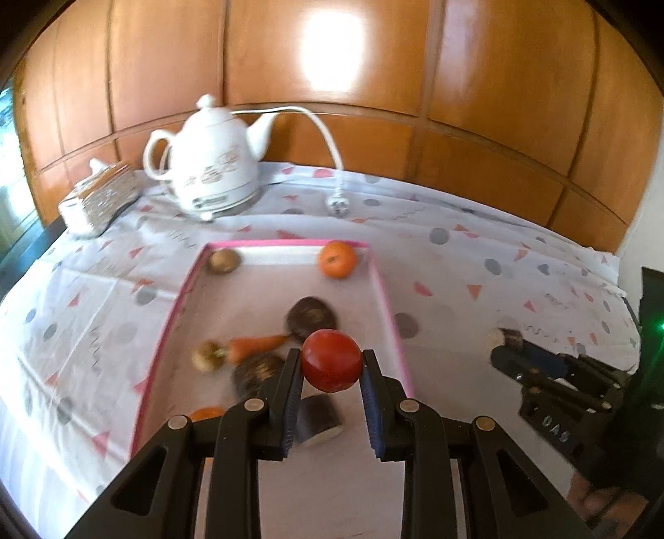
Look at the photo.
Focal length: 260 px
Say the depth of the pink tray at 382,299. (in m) 0.227 meters
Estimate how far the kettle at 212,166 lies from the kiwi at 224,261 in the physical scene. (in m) 0.162 meters
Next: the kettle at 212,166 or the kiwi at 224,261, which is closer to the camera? the kiwi
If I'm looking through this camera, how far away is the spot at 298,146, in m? 0.439 meters
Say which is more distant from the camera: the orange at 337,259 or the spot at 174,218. the spot at 174,218
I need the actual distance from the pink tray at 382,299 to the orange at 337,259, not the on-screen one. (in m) 0.060 meters
